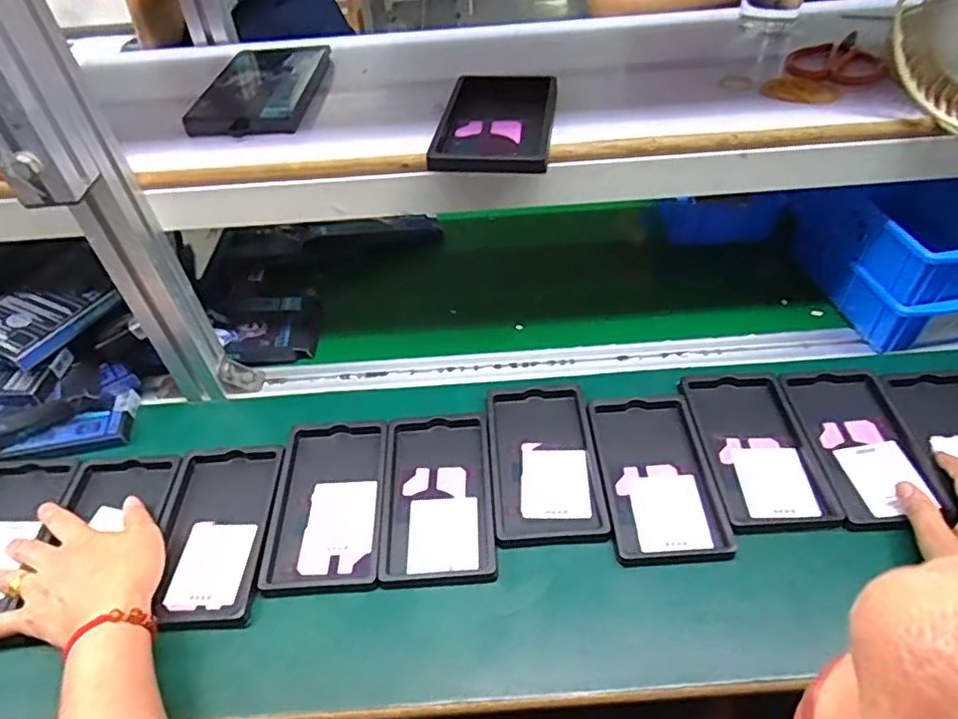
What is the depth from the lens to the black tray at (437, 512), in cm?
53.4
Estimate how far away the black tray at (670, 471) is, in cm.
53.6
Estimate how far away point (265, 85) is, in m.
0.591
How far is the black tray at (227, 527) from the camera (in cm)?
52.0
